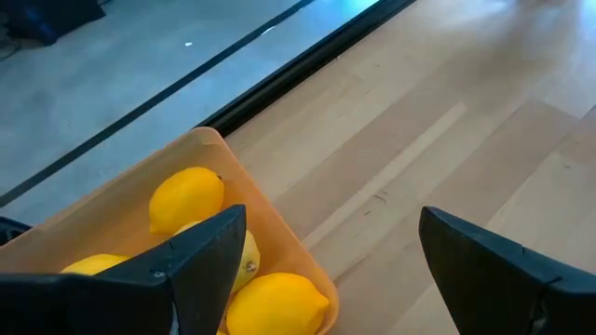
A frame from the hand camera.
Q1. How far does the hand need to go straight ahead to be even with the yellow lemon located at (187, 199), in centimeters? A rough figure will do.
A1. 12 centimeters

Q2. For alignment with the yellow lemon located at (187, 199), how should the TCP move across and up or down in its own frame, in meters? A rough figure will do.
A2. left 0.10 meters / down 0.05 meters

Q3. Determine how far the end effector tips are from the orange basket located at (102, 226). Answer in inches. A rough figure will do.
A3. 10 inches

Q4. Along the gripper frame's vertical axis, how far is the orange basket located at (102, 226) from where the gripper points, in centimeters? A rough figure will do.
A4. down 8 centimeters

